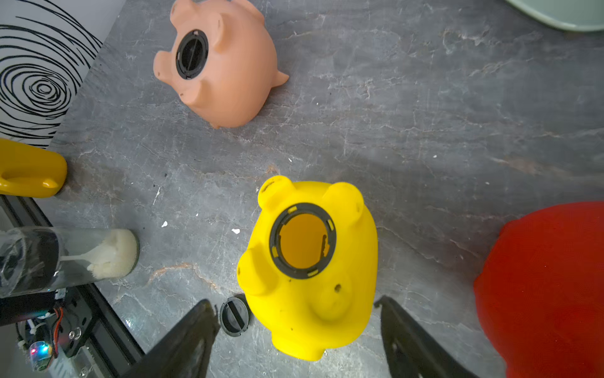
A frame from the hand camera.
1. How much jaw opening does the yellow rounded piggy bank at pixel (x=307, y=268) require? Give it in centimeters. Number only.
8.8
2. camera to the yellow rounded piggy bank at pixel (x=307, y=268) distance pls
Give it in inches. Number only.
5.2
